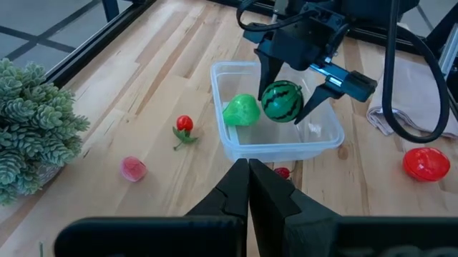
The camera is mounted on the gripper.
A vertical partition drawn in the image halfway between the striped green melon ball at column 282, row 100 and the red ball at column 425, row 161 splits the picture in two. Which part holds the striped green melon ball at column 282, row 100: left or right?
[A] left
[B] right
A
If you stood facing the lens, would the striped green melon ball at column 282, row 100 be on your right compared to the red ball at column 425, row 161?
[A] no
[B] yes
B
